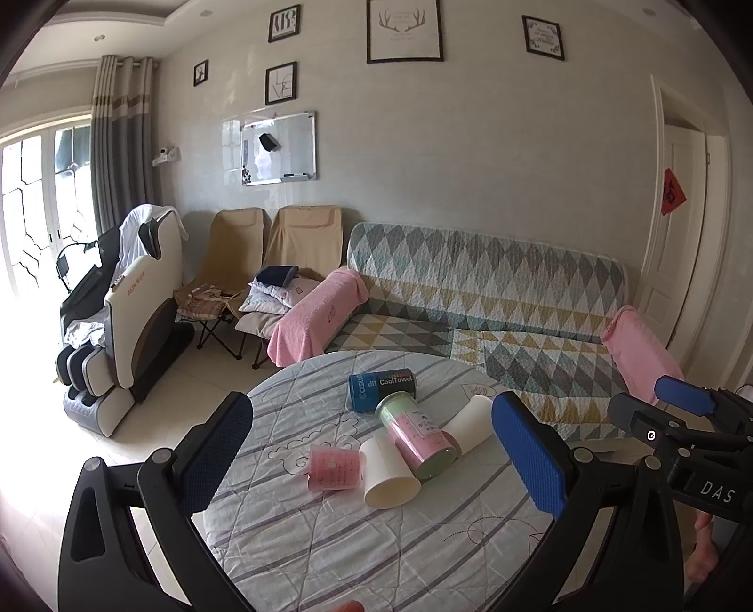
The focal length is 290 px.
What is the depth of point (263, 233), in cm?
182.5
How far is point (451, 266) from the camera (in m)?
1.410
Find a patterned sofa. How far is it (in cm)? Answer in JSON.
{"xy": [494, 301], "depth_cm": 136.7}
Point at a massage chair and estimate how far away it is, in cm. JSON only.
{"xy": [127, 306], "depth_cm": 117.0}
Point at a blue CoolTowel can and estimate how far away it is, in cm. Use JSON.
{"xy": [382, 389], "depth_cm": 47.5}
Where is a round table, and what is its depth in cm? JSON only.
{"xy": [330, 542], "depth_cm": 27.6}
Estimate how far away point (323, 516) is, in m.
0.311
